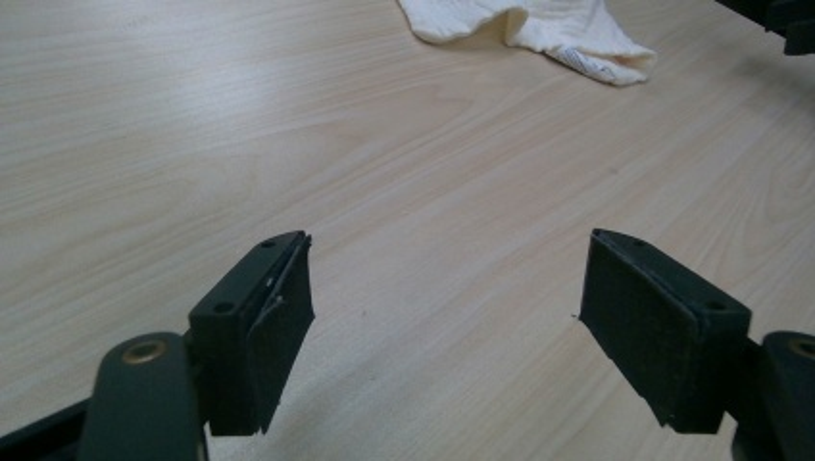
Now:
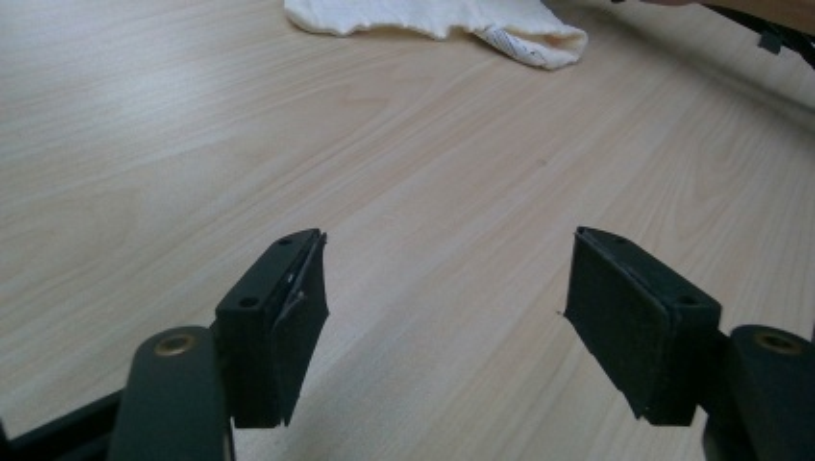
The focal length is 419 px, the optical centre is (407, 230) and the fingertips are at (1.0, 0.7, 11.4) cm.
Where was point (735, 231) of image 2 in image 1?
[806, 255]
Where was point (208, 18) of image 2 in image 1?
[314, 17]
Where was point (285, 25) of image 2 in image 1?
[392, 26]
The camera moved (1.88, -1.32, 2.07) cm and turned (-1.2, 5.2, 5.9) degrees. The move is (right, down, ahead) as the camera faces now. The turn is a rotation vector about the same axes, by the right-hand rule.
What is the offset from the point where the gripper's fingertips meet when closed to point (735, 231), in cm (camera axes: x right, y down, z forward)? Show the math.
Match in image 1: (806, 255)
Lens distortion: small
Without the rotation = (806, 255) rotated by (1.2, -5.2, -5.9) degrees = (739, 209)
Disparity in y = 209 - 231 = -22 px
Pixels from centre = 209 - 230 = -21 px
Depth = (focal length * move down - pixels from centre * move ahead) / disparity = (419 * (-1.32) - (-21) * 2.07) / (-22) = (-553.08 - (-43.47)) / (-22) = -509.61 / (-22) = 23.2 cm
Right of the camera ≈ 18.4 cm
Down from the camera ≈ 0.0 cm
Offset = (right, down, depth) - fingertips = (18.4, 0.0, 23.2) - (1.0, 0.7, 11.4) = (17.4, -0.7, 11.8) cm
Would the fingertips close on that exact spot? no
